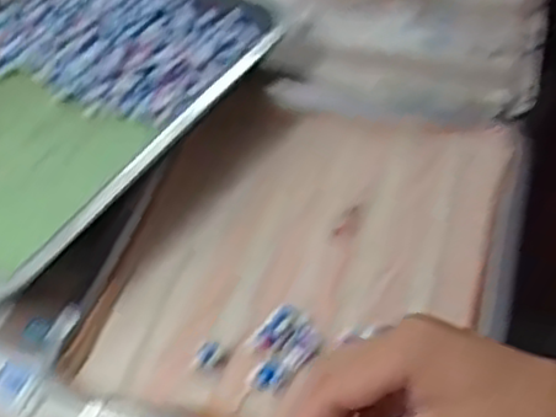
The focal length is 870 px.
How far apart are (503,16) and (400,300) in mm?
268

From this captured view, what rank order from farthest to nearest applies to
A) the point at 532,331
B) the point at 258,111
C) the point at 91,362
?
the point at 532,331, the point at 258,111, the point at 91,362

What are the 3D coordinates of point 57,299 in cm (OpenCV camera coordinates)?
(-14.6, 6.0, 56.4)

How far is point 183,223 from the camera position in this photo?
0.593 m

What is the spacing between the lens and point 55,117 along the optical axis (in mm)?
632

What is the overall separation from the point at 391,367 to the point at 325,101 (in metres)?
0.322

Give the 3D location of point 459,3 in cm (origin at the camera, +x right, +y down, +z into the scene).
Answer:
(14.6, -16.5, 71.0)

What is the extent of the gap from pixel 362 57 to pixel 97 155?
8.62 inches

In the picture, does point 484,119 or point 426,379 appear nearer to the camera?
point 426,379

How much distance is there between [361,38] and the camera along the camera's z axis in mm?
683

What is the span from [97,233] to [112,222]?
13 mm

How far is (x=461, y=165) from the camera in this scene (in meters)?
0.627

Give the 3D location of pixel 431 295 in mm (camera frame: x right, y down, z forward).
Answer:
(100, 57, 570)

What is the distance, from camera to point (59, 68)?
25.90 inches

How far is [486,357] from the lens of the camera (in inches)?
14.33

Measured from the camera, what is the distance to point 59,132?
0.624m

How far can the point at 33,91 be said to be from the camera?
65.1cm

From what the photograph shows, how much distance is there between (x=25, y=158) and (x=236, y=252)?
0.167 m

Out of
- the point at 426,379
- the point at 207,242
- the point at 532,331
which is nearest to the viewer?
the point at 426,379

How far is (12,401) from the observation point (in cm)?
50.0

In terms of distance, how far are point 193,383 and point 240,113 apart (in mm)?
223

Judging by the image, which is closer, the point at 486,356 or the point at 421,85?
the point at 486,356

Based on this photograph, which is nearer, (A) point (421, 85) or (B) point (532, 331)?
(A) point (421, 85)
